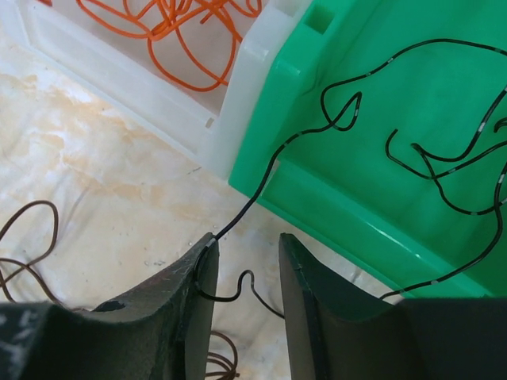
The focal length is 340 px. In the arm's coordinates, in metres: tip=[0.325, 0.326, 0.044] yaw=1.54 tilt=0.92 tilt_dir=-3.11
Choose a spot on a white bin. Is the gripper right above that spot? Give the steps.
White bin: at (198, 121)
Going straight down, the gripper lands at: (255, 234)
Offset right in the image: about -0.018 m
Offset up in the image: about 0.046 m
Image right, in the arm's axes = (cos(yaw), sin(yaw)) = (cos(1.54), sin(1.54)) = (0.031, 1.000)
Image up, in the arm's axes = (-sin(yaw), cos(yaw)) = (-1.000, 0.031)
Move = offset right * image right + offset up * image up = -0.018 * (0.031, 1.000) + 0.046 * (-1.000, 0.031) = (-0.047, -0.017) m
New position = tip + move = (0.325, 0.326) + (-0.047, -0.017) = (0.278, 0.309) m
Distance to move = sqrt((-0.047)^2 + (-0.017)^2) = 0.050 m
Lined up (within 0.02 m)? 0.050 >= 0.02, so no
